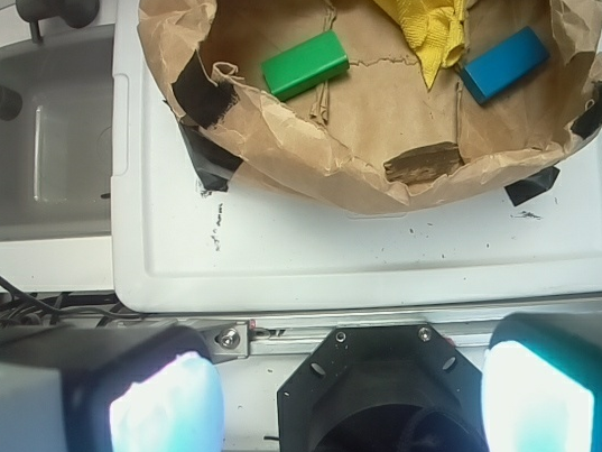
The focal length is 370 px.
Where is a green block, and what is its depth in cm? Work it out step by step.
Pixel: (304, 64)
Endpoints: (267, 84), (343, 48)
Size in the image = sqrt((343 - 267)^2 + (84 - 48)^2) = 84 px
Real size: about 6.1 cm
Depth = focal length * real size / size in the image = 370 * 6.1 / 84 = 26.9 cm
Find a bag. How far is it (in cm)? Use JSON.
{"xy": [333, 163], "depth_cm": 16.0}
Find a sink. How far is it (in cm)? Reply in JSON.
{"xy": [53, 146], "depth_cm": 32.8}
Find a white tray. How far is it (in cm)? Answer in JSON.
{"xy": [367, 258], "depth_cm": 27.9}
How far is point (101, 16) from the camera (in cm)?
30.7
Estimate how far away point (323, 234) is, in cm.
28.1
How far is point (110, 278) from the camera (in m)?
0.292
